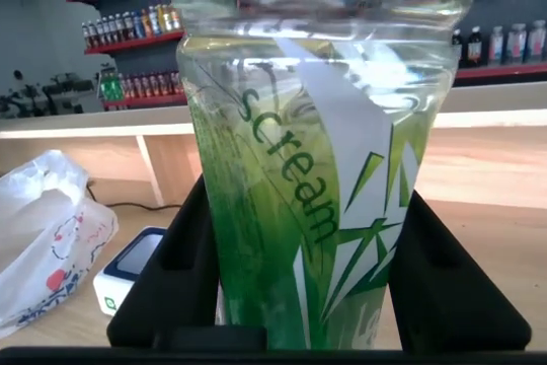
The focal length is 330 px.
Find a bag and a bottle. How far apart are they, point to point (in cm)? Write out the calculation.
Bag: at (29, 270), depth ≈ 43.9 cm
Bottle: at (538, 31), depth ≈ 141.1 cm
Offset across the image ≈ 162.9 cm
Depth offset = 141.1 - 43.9 = 97.2 cm
Distance = √(offset across the image² + depth offset²) = √(162.9² + 97.2²) = 189.7 cm
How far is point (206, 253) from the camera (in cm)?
8.4
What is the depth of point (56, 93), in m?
3.719
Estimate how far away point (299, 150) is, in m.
0.068
